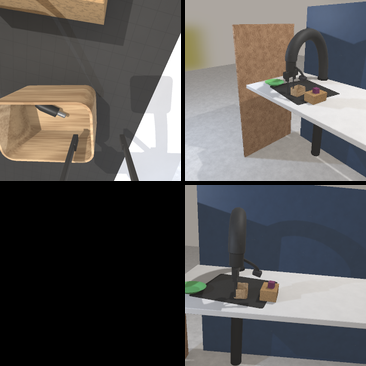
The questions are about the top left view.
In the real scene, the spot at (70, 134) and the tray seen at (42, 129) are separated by 1.7 in, point to point.
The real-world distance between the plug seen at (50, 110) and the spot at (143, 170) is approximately 6.7 in.
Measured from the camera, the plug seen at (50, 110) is 5.4 in away.
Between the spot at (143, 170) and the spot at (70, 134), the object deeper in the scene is the spot at (143, 170).
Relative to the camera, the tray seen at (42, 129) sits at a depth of 6.4 in.
